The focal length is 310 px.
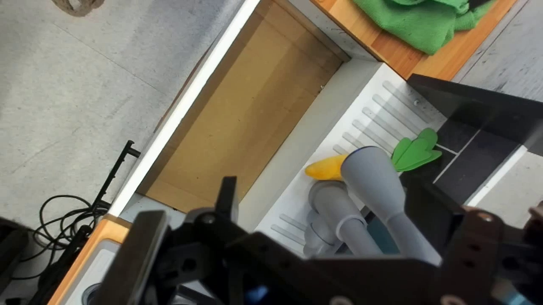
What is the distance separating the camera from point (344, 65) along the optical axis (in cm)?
44.0

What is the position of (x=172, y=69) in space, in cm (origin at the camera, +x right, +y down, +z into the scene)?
(-25.9, -21.9, 81.7)

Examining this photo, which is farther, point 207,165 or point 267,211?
point 207,165

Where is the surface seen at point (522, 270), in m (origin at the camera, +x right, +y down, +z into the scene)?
(0.082, 0.039, 0.102)

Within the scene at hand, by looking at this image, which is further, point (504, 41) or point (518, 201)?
point (518, 201)

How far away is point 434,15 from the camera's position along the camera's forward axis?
0.305 meters

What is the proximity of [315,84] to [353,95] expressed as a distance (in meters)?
0.095

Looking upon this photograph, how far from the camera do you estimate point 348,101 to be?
1.215ft

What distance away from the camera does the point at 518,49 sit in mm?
317

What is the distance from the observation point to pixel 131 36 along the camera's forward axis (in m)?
0.780

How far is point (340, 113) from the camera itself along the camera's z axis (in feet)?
1.212

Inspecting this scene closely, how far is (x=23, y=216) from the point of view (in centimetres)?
88.7

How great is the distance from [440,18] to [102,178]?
890mm

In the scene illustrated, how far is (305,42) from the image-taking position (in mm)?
418

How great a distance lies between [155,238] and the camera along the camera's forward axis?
0.319 feet

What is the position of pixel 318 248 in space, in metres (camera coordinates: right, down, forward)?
(0.053, 0.109, 0.352)

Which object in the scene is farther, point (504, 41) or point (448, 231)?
point (504, 41)

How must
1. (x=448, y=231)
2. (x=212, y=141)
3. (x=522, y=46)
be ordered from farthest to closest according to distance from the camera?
(x=212, y=141) → (x=522, y=46) → (x=448, y=231)

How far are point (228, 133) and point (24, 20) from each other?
0.671m

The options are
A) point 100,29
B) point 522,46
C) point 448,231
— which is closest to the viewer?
point 448,231

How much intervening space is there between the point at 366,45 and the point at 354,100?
60mm

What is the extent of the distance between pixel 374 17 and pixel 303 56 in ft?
0.421

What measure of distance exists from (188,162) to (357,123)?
23.2cm
